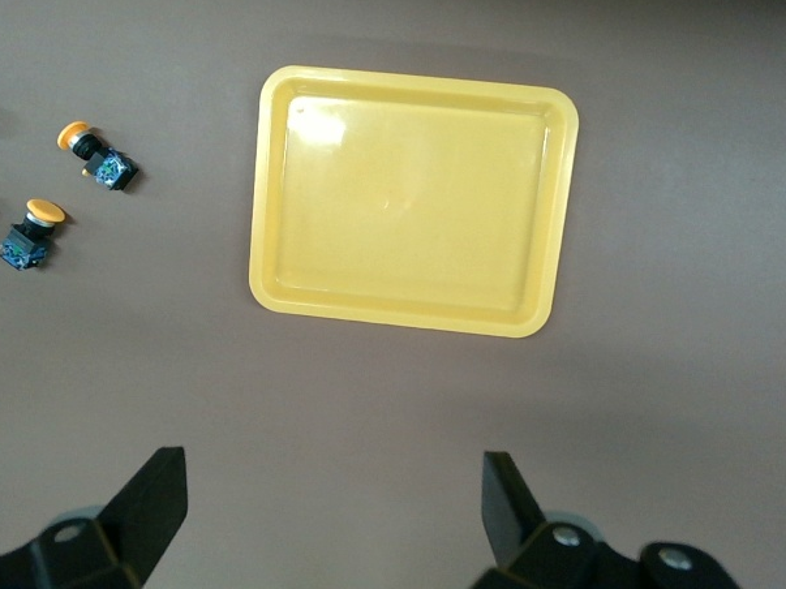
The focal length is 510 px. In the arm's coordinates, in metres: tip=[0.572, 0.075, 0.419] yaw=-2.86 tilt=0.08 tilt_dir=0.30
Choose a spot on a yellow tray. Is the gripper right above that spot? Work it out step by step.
Yellow tray: pixel (411, 197)
Where the gripper would land: (386, 287)
Gap right in the image ≈ 0.028 m
Gap up in the image ≈ 0.101 m
Image right, in the arm's axes = (cos(yaw), sin(yaw)) = (cos(-2.86), sin(-2.86)) = (-0.961, -0.278)
Image up, in the arm's axes = (-sin(yaw), cos(yaw)) = (0.278, -0.961)
Move = gap right · image right + gap up · image up = 0.028 · (-0.961, -0.278) + 0.101 · (0.278, -0.961) = (0.001, -0.105) m
Goal = tip + move = (0.572, 0.075) + (0.001, -0.105) = (0.573, -0.030) m
Length of the move = √(0.001² + (-0.105)²) = 0.105 m
Lined up (within 0.02 m)? 0.105 ≥ 0.02, so no
